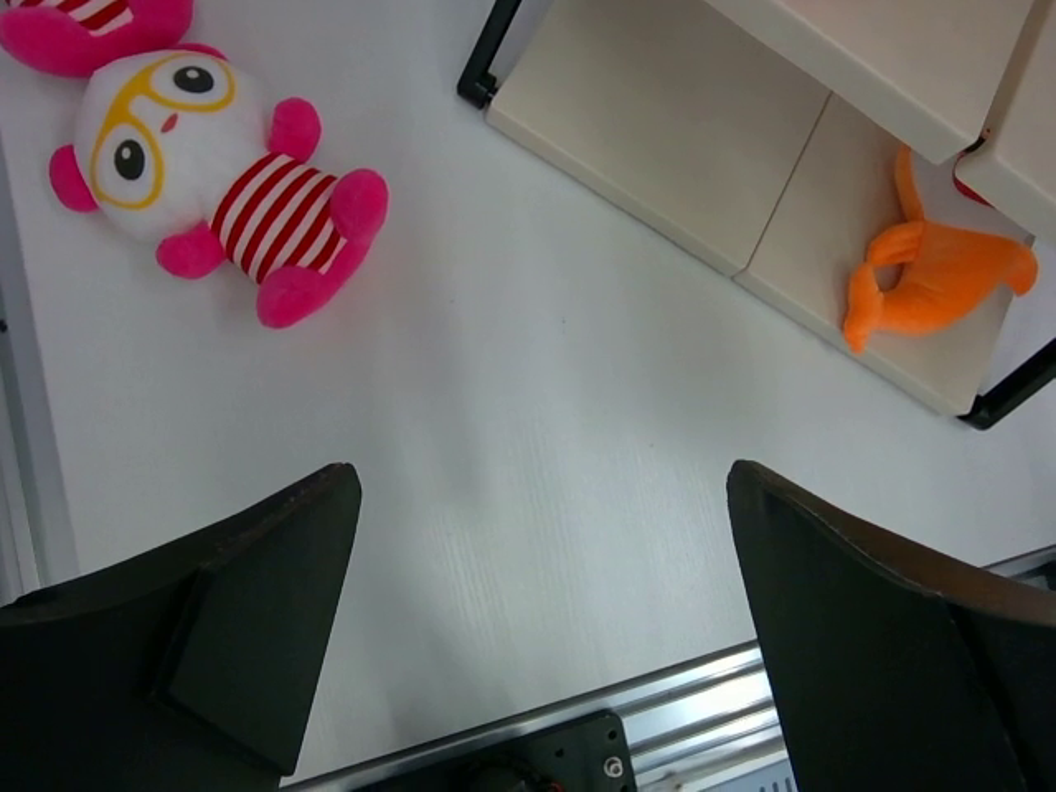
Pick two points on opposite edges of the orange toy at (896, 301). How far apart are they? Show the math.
Physical size ~ 11.9 cm
Opposite edges: (855, 352), (957, 228)
Apparent size = sqrt((957 - 855)**2 + (352 - 228)**2) = 161 px
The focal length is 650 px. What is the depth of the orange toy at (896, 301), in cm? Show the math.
Distance from the camera = focal length * physical size / apparent size = 650 * 11.9 / 161 = 48.0 cm
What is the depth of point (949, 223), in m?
0.490
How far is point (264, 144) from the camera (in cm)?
40.0
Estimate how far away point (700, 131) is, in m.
0.503
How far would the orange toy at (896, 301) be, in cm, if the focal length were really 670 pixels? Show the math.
Distance from the camera = focal length * physical size / apparent size = 670 * 11.9 / 161 = 49.5 cm
